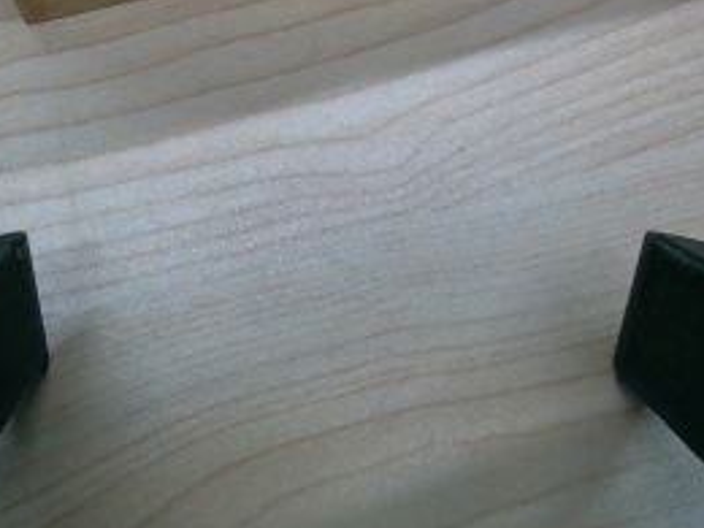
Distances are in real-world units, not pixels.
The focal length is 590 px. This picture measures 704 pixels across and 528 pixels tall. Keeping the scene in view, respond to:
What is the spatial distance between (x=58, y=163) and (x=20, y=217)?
0.041 ft

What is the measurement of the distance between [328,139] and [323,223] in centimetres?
1.8

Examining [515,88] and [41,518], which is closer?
[41,518]

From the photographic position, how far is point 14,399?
0.070 m

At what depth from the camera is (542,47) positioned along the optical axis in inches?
5.03

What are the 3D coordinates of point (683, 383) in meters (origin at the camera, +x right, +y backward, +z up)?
(0.042, -0.079, -0.015)

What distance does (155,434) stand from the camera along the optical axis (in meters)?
0.089

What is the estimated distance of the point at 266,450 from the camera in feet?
0.297

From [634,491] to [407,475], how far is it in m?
0.036

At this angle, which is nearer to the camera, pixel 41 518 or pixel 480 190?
pixel 41 518

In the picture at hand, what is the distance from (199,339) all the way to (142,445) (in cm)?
1.9

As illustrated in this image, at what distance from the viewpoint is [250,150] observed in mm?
110

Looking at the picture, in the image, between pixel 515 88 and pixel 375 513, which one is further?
pixel 515 88

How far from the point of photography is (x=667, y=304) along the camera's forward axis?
8.0 cm

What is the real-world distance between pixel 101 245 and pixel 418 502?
0.068 meters

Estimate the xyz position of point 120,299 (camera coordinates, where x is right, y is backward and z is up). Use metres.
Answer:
(-0.039, -0.096, -0.006)

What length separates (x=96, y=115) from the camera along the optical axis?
109 millimetres

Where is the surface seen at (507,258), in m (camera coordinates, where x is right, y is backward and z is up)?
(0.027, -0.108, 0.001)

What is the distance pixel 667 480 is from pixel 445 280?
1.83 inches

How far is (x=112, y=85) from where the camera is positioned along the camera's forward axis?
11.2cm

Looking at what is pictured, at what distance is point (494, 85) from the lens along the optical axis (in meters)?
0.122
